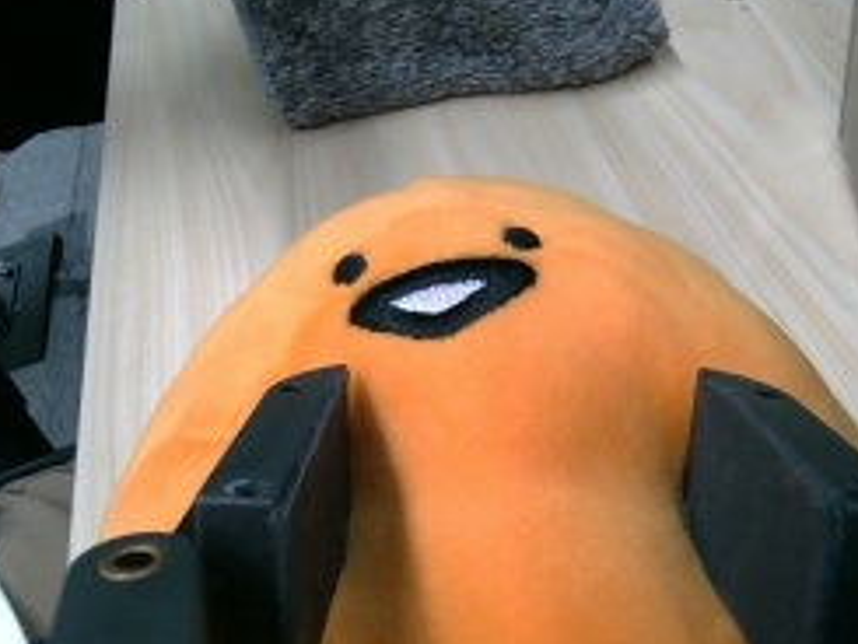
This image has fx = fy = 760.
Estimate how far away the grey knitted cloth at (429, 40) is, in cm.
27.2
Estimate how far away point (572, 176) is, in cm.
25.4
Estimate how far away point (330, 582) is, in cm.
8.9
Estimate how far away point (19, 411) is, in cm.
48.4
